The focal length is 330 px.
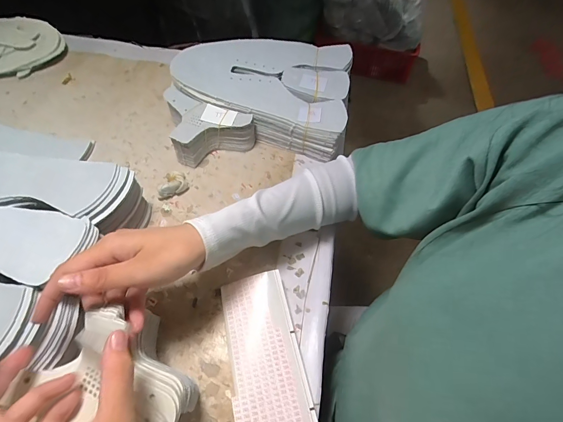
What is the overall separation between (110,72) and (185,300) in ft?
1.422

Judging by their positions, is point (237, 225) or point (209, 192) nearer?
point (237, 225)

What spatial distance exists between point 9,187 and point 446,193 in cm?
40.2

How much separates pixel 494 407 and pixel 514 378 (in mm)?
19

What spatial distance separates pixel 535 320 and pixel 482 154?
0.112m

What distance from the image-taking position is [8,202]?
1.035 ft

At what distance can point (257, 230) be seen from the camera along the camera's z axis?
309mm

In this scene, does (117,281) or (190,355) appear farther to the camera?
(190,355)

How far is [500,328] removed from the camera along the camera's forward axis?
181mm

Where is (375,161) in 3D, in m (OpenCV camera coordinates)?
(0.098, -0.052, 0.343)

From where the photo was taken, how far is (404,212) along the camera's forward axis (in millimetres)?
315

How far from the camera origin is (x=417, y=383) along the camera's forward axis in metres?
0.211

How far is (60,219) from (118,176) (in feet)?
0.227

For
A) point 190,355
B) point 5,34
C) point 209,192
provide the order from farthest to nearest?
point 5,34, point 209,192, point 190,355

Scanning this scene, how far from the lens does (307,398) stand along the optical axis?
0.301m

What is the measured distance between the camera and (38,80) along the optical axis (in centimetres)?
53.5

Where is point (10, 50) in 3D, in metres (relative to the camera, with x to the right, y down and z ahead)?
(-0.450, -0.267, 0.544)

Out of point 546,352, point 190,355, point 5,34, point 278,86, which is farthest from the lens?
point 5,34

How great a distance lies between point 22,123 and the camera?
0.496 metres

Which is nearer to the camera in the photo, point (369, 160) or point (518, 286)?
point (518, 286)

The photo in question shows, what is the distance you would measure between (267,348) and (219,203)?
19.3 centimetres

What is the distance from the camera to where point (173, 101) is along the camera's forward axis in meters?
0.449

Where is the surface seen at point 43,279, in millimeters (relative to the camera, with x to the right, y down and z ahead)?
(-202, 58, 278)
